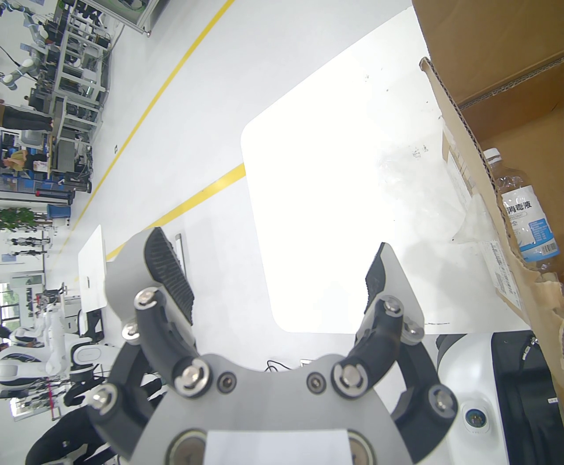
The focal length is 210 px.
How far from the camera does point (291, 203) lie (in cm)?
52.0

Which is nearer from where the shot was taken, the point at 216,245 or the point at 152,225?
the point at 216,245

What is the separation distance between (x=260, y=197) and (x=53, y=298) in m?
1.89

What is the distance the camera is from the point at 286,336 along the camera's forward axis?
1250 mm

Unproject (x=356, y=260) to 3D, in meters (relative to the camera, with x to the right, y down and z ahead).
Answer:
(0.168, 0.053, 0.430)

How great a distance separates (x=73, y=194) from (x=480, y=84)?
6794mm

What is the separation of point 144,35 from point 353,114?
363.8 centimetres

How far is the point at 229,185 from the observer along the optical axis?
5.041ft

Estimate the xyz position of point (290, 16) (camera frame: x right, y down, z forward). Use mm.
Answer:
(100, -1351, 1223)

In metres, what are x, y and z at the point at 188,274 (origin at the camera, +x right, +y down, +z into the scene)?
(-0.752, 0.350, 1.833)

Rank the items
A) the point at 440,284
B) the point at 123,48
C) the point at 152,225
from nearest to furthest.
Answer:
the point at 440,284 → the point at 152,225 → the point at 123,48

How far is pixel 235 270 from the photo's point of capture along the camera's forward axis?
4.894 feet

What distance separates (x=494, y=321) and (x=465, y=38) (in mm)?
377

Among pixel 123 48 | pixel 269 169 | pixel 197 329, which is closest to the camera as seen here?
pixel 269 169

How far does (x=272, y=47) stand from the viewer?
4.287 ft

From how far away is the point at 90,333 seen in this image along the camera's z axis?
123.21 inches

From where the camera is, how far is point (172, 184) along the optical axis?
1993 mm

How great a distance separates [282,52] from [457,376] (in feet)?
5.73

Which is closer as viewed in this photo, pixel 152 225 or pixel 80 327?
pixel 152 225

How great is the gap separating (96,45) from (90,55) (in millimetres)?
203

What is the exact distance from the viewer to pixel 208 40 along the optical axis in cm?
170.0

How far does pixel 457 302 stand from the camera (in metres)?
0.33

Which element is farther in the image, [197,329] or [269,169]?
[197,329]
